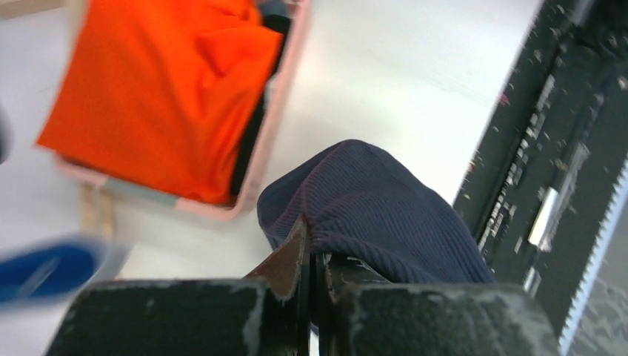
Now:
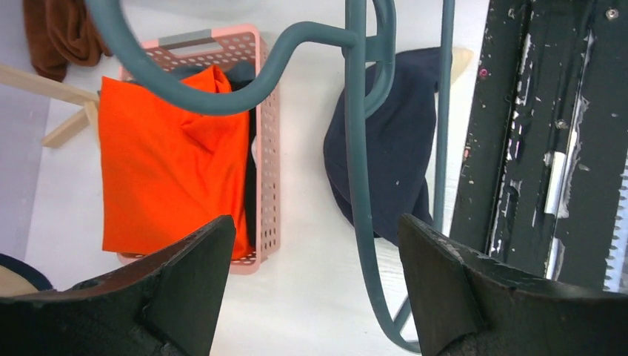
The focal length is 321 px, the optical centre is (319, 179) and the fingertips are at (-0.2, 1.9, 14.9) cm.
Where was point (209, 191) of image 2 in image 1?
[205, 113]
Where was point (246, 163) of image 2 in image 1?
[257, 99]
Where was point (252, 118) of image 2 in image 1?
[280, 53]
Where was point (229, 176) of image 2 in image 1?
[235, 104]
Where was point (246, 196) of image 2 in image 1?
[245, 135]
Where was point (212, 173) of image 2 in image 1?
[216, 95]
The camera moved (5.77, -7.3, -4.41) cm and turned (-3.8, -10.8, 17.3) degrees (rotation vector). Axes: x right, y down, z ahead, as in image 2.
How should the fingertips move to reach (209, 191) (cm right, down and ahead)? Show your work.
Match in image 1: (205, 113)
Lens distortion: small
Without the rotation = (205, 113) rotated by (3.8, 10.8, -17.3) degrees = (251, 122)
Parallax in y = 122 - 191 = -69 px
Pixels from centre = 122 - 179 = -57 px
Depth = (focal length × move down - pixels from centre × move ahead) / parallax = (321 × (-7.3) - (-57) × (-4.41)) / (-69) = (-2343.3 - 251.37) / (-69) = -2594.67 / (-69) = 37.6 cm
Right of the camera = (x - centre x) × depth / focal length = (209 - 319) × 37.6 / 321 = -12.9 cm
Down from the camera = (y - centre y) × depth / focal length = (191 - 179) × 37.6 / 321 = 1.4 cm
From the fingertips = (right, down, depth) - fingertips = (-12.9, 1.4, 37.6) - (-0.2, 1.9, 14.9) = (-12.7, -0.5, 22.7) cm
Between the fingers? no
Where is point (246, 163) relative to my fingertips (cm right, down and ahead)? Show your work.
Match in image 1: (257, 99)
Lens distortion: small
Without the rotation = (257, 99) rotated by (3.8, 10.8, -17.3) degrees = (293, 92)
Parallax in y = 92 - 163 = -71 px
Pixels from centre = 92 - 179 = -87 px
Depth = (focal length × move down - pixels from centre × move ahead) / parallax = (321 × (-7.3) - (-87) × (-4.41)) / (-71) = (-2343.3 - 383.67) / (-71) = -2726.97 / (-71) = 38.4 cm
Right of the camera = (x - centre x) × depth / focal length = (246 - 319) × 38.4 / 321 = -8.7 cm
Down from the camera = (y - centre y) × depth / focal length = (163 - 179) × 38.4 / 321 = -1.9 cm
From the fingertips = (right, down, depth) - fingertips = (-8.7, -1.9, 38.4) - (-0.2, 1.9, 14.9) = (-8.5, -3.8, 23.5) cm
Between the fingers? no
